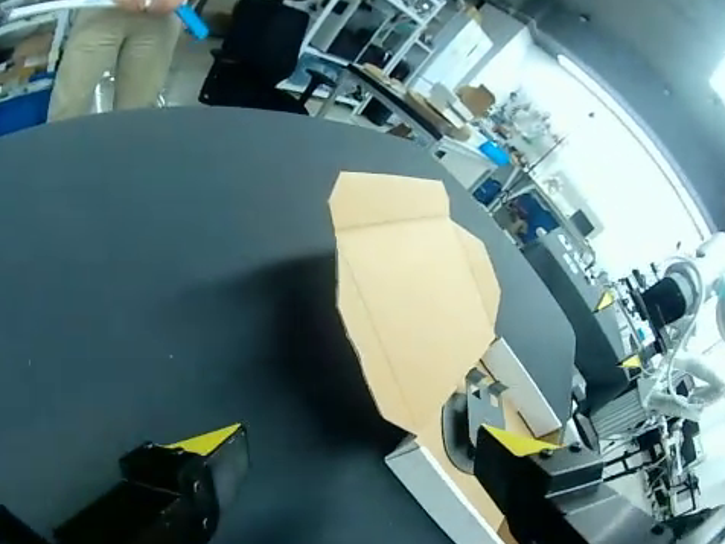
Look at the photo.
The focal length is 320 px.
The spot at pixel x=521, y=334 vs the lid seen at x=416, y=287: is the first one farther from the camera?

Yes.

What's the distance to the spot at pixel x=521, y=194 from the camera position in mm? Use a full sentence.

The camera sees the spot at pixel x=521, y=194 at a depth of 3825 mm.

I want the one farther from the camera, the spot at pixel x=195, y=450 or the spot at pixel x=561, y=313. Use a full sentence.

Between the spot at pixel x=561, y=313 and the spot at pixel x=195, y=450, the one that lies farther from the camera is the spot at pixel x=561, y=313.

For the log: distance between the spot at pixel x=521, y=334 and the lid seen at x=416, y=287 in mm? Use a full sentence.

A straight line from the spot at pixel x=521, y=334 to the lid seen at x=416, y=287 would be 330 mm long.

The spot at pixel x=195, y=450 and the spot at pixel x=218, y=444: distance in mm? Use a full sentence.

The vector from the spot at pixel x=195, y=450 to the spot at pixel x=218, y=444 has a length of 9 mm.

